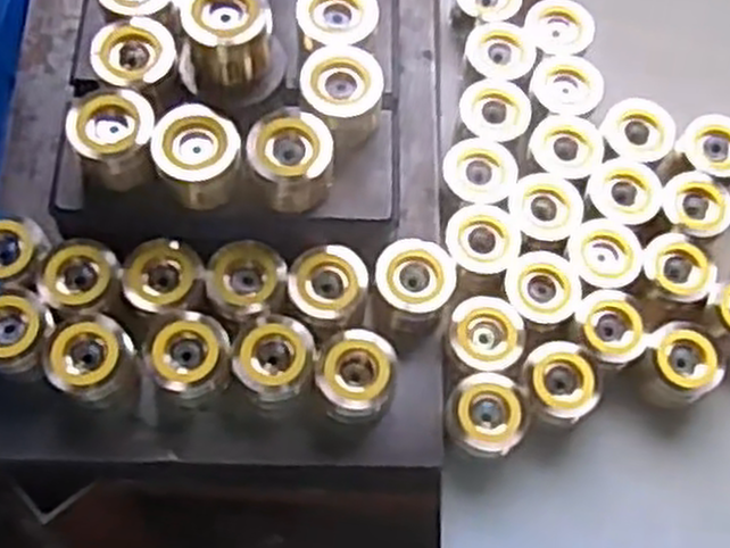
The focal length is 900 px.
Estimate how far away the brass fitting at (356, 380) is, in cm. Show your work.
Edge pixels: (355, 328), (355, 422)
True size ~ 4.8 cm
Apparent size = 422 - 328 = 94 px
Distance = focal length * true size / apparent size = 900 * 4.8 / 94 = 46.0 cm
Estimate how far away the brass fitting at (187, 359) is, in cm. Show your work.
Edge pixels: (187, 311), (187, 406)
True size ~ 4.9 cm
Apparent size = 406 - 311 = 95 px
Distance = focal length * true size / apparent size = 900 * 4.9 / 95 = 46.4 cm
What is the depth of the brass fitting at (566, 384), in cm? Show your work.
Edge pixels: (561, 341), (561, 426)
True size ~ 4.6 cm
Apparent size = 426 - 341 = 85 px
Distance = focal length * true size / apparent size = 900 * 4.6 / 85 = 48.7 cm
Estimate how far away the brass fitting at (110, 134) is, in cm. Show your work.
Edge pixels: (111, 89), (111, 189)
True size ~ 5.0 cm
Apparent size = 189 - 89 = 100 px
Distance = focal length * true size / apparent size = 900 * 5.0 / 100 = 45.0 cm
